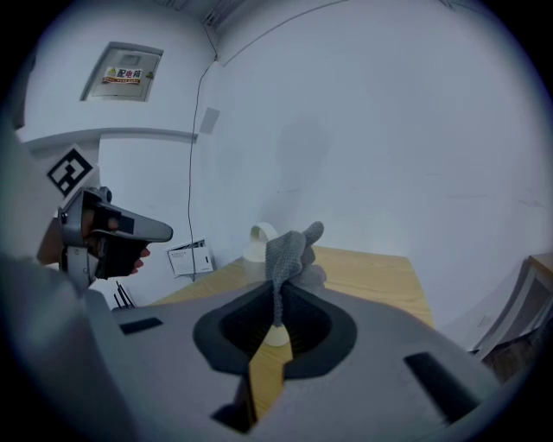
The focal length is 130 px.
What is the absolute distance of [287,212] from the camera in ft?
1.979

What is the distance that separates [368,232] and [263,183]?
0.520 m

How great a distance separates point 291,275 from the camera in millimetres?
100

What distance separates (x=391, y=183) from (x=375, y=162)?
8.9cm

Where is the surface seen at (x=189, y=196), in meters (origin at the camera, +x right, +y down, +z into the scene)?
(-0.638, -0.157, 0.827)

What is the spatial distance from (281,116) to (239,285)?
0.696 m

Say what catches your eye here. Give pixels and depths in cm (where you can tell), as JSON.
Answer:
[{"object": "white cup", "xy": [258, 234]}, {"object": "desk", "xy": [380, 281], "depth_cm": 27.3}, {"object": "grey cloth", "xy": [288, 252], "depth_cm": 10.7}]

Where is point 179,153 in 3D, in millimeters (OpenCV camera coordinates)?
(-692, -456, 727)

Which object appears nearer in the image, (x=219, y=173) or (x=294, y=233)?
(x=294, y=233)

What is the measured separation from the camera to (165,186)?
2.247 ft

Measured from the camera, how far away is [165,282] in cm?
68.5

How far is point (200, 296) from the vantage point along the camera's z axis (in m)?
0.285

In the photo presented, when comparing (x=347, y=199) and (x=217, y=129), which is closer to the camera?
(x=347, y=199)

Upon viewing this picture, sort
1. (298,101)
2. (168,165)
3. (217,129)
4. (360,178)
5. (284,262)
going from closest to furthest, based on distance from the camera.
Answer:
(284,262)
(360,178)
(298,101)
(168,165)
(217,129)

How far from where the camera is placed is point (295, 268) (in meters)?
0.101

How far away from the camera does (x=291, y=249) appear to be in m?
0.108

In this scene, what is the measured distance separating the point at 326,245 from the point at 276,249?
0.462 metres

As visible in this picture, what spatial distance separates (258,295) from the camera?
79 millimetres
